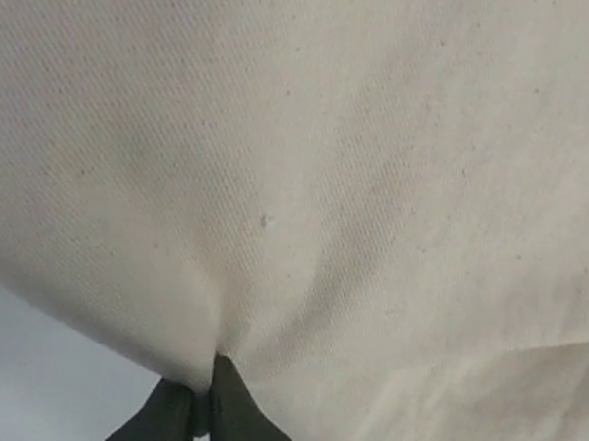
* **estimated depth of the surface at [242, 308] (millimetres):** 148
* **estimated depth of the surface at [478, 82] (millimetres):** 156
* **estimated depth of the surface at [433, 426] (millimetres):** 190
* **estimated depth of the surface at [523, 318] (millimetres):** 188
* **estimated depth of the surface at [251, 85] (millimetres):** 134
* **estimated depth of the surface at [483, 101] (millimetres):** 159
